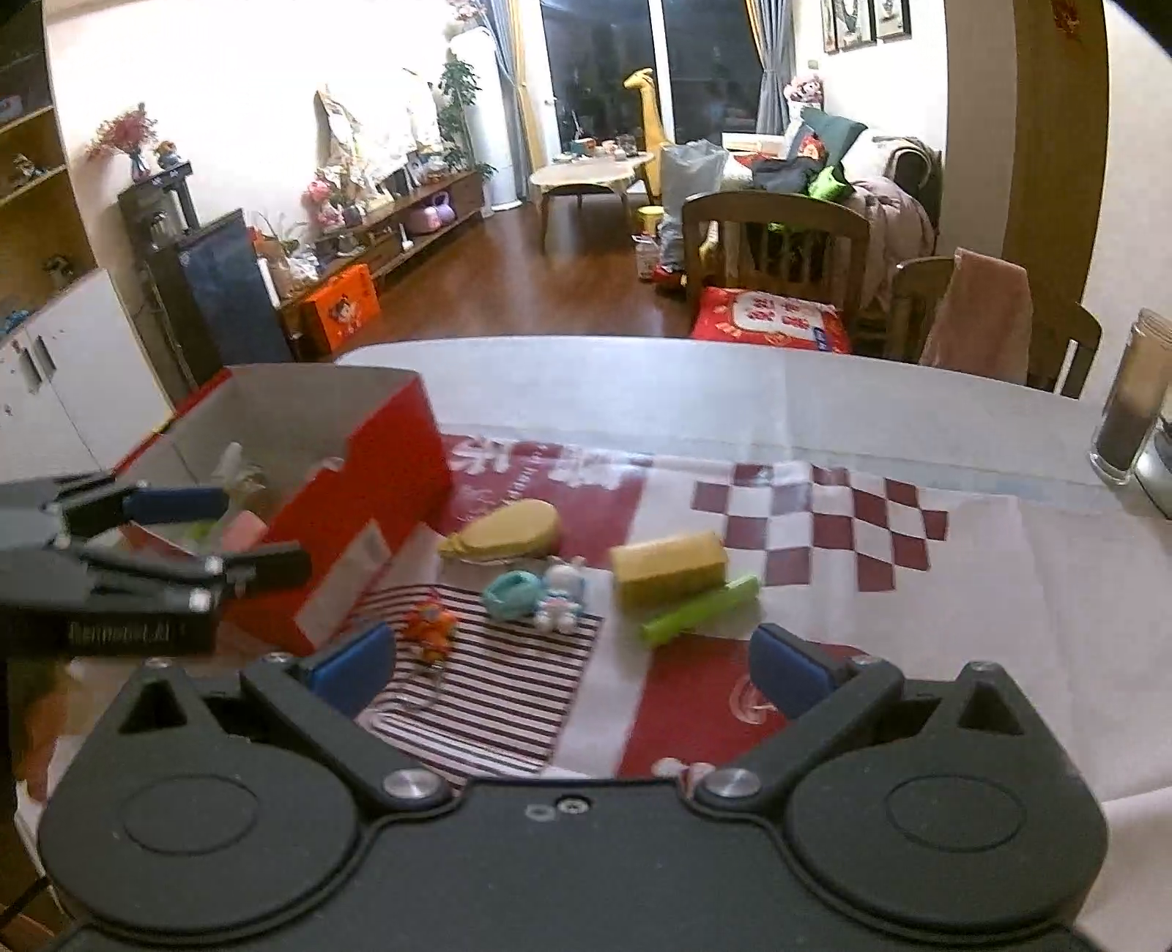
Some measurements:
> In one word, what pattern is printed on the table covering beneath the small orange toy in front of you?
Stripes
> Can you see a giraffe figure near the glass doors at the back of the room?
Yes, a yellow one
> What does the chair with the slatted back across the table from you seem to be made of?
Dark brown wood
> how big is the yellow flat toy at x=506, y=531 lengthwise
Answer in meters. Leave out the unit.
0.087
